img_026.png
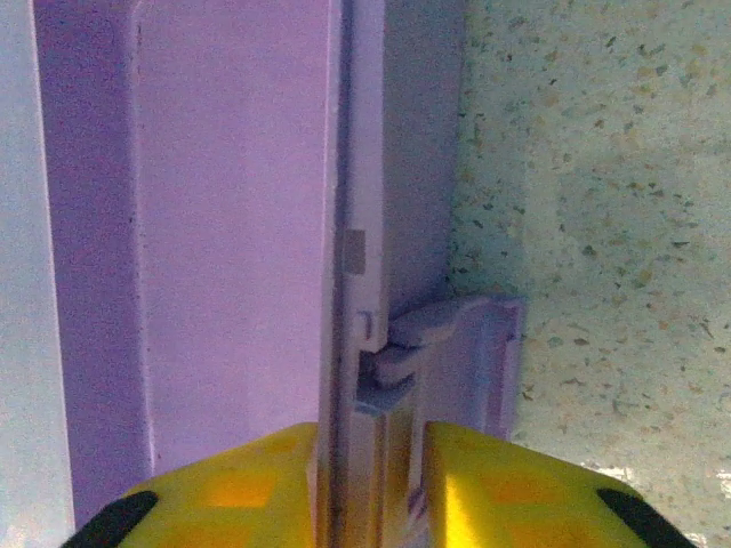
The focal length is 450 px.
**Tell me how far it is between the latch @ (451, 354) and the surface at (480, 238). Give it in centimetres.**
About 4.1 centimetres

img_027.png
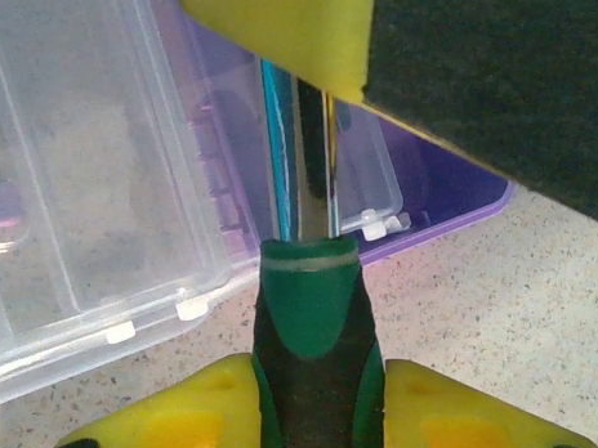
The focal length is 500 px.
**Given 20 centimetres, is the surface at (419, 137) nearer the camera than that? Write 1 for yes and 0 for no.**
0

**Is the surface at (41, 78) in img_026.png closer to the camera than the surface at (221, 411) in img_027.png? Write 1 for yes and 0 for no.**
0

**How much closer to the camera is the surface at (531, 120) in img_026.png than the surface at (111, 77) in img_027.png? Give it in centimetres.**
14.5 centimetres

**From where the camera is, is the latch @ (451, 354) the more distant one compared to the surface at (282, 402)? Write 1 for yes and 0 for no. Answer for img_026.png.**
0

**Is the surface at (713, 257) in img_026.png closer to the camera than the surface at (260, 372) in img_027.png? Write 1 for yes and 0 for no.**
0

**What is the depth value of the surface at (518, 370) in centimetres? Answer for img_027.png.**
About 34.7 centimetres

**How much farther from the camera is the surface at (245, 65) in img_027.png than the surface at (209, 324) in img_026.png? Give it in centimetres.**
3.2 centimetres

